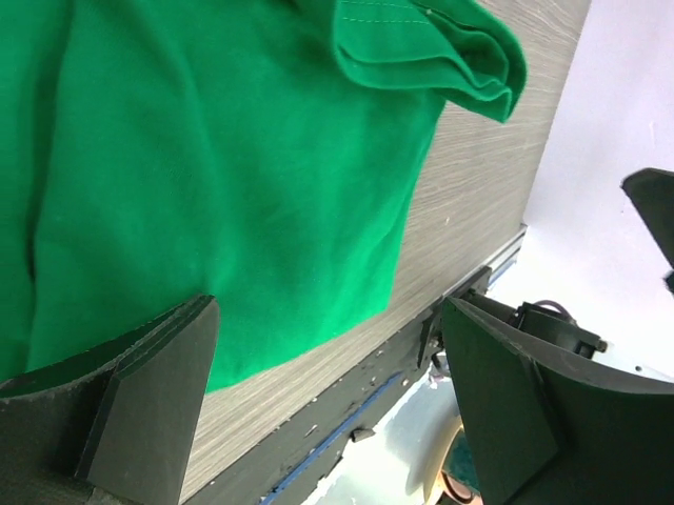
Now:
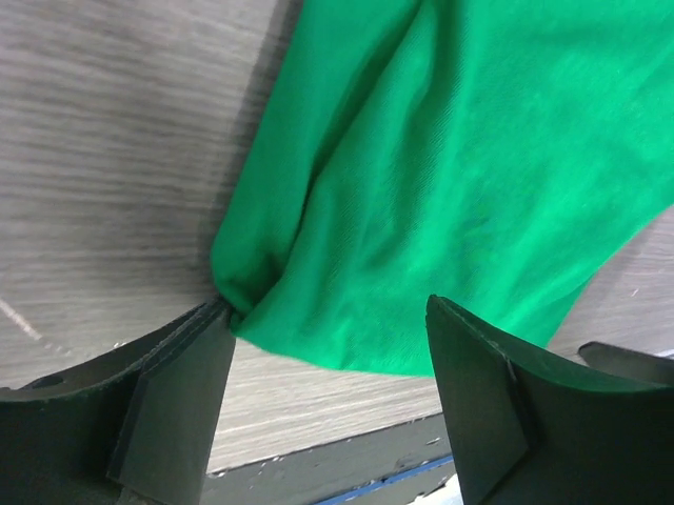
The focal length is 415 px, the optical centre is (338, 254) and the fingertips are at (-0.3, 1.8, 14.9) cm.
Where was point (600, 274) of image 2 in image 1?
[411, 215]
